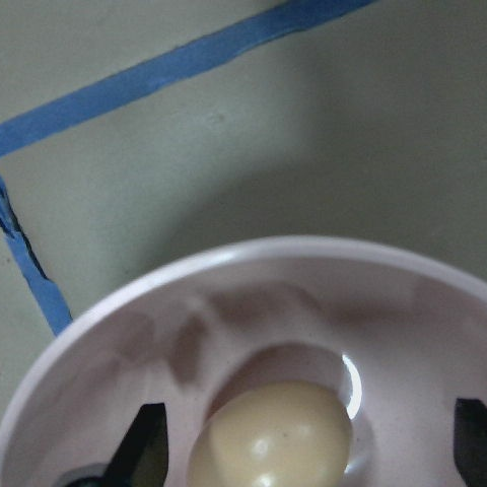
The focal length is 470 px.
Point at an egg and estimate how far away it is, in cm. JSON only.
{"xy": [280, 435], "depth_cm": 13.9}
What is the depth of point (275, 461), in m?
0.138
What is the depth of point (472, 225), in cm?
16.3
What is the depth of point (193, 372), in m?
0.164
